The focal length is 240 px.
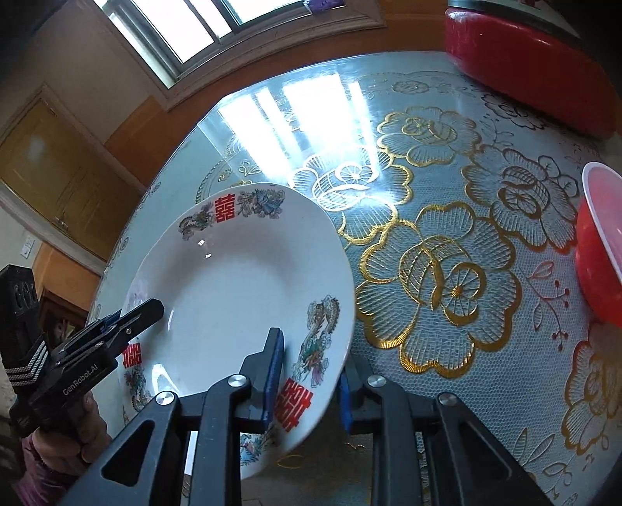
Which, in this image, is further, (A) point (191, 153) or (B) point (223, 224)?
(A) point (191, 153)

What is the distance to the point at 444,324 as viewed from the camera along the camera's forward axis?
0.115 metres

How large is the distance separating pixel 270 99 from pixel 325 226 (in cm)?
38.7

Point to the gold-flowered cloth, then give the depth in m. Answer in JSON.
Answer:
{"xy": [446, 272], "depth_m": 0.126}

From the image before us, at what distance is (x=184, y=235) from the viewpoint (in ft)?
0.606

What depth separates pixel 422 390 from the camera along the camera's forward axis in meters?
0.104

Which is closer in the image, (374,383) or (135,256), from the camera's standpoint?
(374,383)

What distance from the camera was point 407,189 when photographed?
162 mm

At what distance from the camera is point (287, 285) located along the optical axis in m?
0.143

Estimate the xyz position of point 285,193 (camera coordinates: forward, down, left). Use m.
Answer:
(0.149, -0.051, 0.014)

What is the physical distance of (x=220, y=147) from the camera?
322mm

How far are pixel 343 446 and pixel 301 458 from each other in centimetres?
2.7

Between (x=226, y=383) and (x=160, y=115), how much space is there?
1.865 metres

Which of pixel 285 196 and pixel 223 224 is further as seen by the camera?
pixel 223 224

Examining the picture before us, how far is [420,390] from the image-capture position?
0.104 metres

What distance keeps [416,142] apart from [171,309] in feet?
0.872

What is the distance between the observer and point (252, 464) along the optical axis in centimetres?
7.2

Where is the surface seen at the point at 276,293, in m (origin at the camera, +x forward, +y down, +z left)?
(0.147, 0.013, 0.018)
